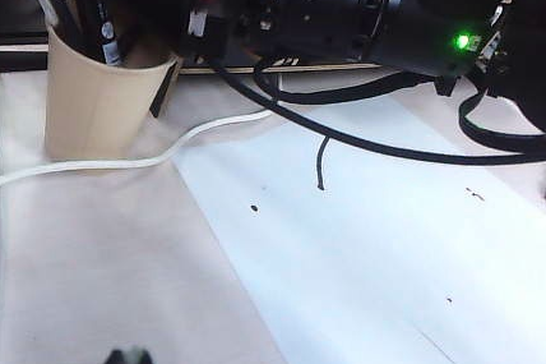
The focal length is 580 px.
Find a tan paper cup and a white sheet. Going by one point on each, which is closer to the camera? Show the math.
Tan paper cup: pixel (97, 104), depth ~ 32.1 cm
White sheet: pixel (417, 295), depth ~ 37.3 cm
Comparison: 32.1 < 37.3
Answer: tan paper cup
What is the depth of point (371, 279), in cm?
37.1
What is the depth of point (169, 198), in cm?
36.8
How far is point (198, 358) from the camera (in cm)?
29.5
